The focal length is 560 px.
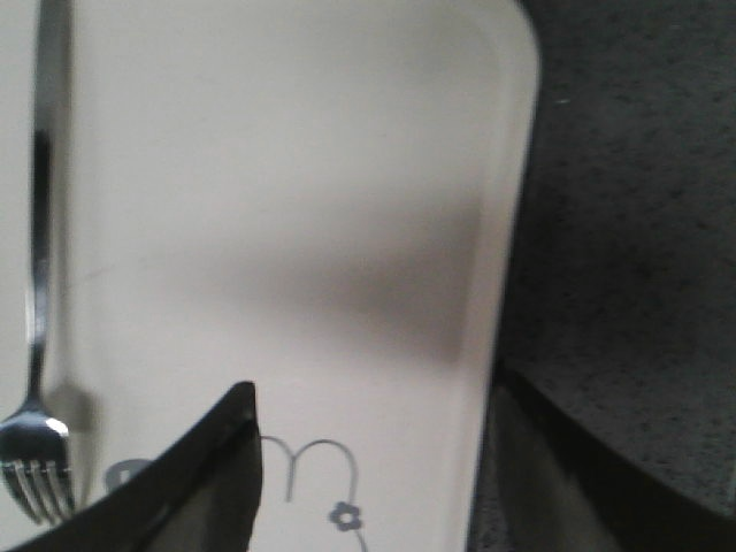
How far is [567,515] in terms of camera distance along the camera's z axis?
0.076 metres

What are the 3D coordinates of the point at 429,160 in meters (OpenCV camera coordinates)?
(0.022, -0.035, 0.192)

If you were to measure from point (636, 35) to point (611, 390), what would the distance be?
121 millimetres

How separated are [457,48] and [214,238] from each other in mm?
103

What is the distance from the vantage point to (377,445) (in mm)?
201

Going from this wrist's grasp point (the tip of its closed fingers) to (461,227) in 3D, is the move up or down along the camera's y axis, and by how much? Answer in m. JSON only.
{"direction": "up", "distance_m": 0.044}

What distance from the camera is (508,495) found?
0.370ft

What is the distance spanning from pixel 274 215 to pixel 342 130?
0.037m

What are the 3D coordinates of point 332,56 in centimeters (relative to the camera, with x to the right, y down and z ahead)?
(-1.1, -6.9, 19.0)

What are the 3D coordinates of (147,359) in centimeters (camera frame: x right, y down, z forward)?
(-7.6, 3.4, 20.0)

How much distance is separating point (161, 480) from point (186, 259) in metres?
0.127

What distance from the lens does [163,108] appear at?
0.631 ft

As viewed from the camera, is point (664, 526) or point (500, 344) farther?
point (500, 344)

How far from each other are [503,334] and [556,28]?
10.4cm

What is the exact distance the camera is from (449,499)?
0.200 metres

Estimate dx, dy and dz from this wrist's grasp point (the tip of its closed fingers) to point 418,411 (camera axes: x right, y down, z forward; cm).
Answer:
(1.6, 2.0, 8.3)

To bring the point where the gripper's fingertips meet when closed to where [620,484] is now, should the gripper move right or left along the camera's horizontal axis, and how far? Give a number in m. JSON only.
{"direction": "right", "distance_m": 0.030}

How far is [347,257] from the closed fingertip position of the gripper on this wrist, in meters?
0.087

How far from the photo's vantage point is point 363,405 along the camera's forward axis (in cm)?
20.0

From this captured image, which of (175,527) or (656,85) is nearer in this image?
(175,527)

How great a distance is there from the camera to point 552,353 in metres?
0.199

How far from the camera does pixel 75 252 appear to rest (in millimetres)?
197

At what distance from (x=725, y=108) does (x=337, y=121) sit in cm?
13.0

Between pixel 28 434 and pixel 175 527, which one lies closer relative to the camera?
pixel 175 527

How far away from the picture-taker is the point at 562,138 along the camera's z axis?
193 mm
